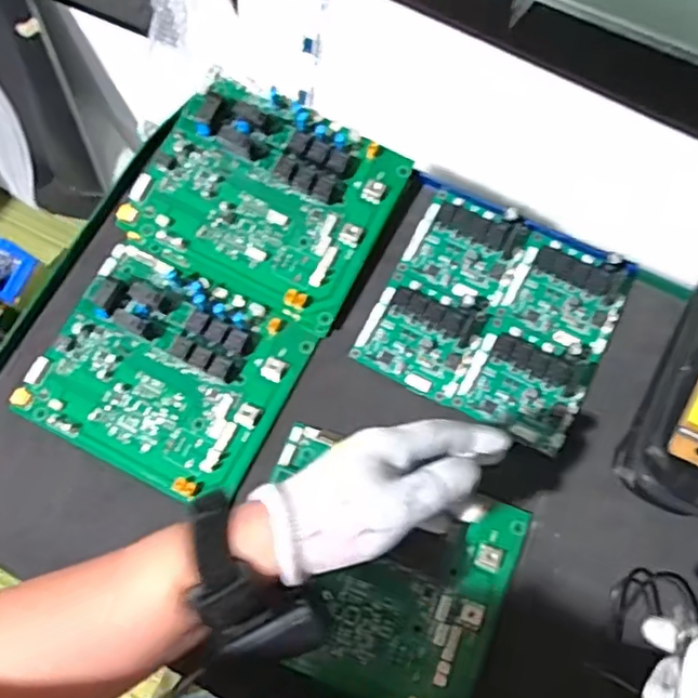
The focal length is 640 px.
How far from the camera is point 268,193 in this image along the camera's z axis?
55.9cm

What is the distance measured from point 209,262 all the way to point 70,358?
0.143 metres

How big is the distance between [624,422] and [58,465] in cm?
46.6

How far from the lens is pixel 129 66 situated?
50.36 inches

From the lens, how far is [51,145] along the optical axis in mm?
1369

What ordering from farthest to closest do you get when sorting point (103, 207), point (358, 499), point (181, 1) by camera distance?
point (181, 1) > point (103, 207) > point (358, 499)

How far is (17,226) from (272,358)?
1.279 metres

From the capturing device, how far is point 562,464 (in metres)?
0.511

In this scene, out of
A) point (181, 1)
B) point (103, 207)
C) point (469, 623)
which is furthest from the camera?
point (181, 1)

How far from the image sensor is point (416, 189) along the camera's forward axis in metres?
0.595

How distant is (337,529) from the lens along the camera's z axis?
1.036 ft

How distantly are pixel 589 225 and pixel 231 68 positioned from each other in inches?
23.09

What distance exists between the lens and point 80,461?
0.528 metres

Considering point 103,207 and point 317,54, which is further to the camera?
point 317,54

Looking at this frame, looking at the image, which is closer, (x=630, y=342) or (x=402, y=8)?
(x=630, y=342)

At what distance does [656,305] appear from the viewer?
552 mm

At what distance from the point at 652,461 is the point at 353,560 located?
27.8 cm

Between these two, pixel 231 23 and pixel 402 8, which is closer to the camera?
pixel 402 8

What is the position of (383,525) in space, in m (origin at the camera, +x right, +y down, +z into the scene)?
(0.017, 0.089, 0.318)

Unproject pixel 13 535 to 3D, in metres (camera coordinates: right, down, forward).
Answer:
(-0.271, 0.151, 0.514)

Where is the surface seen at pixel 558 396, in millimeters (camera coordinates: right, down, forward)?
(174, 40, 528)

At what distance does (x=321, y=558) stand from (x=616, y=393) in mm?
325

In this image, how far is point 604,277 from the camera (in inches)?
21.57
